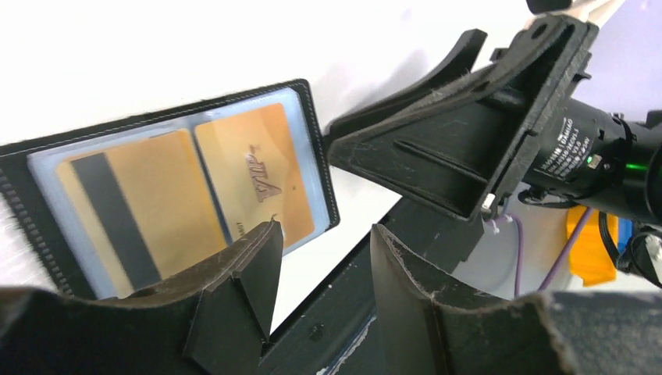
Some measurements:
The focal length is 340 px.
Q: How far does the TCP still need to travel forward to reach the level of the card holder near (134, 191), in cm? Just the number.
A: 1.5
Q: How far does the TCP still need to travel forward to reach the level of the pocketed gold card near (244, 141), in cm? Just the number.
A: 6.0
Q: I need to center on the card holder. Shift left or right?
A: left
Q: lateral offset of the pocketed gold card near (244, 141) from the gripper fingers, in cm?
A: 4.7 left
